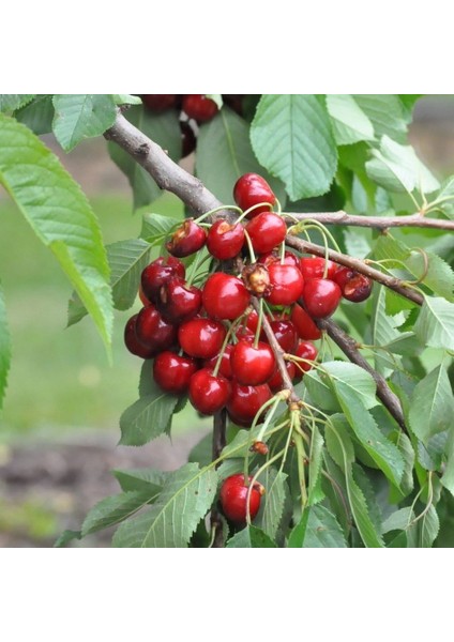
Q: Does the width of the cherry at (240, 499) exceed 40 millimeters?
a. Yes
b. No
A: b
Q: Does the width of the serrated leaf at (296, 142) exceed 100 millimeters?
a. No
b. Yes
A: a
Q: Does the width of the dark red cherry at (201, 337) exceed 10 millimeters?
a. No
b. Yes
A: b
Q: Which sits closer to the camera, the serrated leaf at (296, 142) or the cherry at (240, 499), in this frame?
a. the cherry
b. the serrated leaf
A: a
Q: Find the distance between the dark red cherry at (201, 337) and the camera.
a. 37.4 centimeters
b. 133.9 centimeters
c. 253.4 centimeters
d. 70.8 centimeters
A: d
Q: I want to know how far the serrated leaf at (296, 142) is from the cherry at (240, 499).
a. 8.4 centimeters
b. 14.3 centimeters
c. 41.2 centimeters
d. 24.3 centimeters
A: d
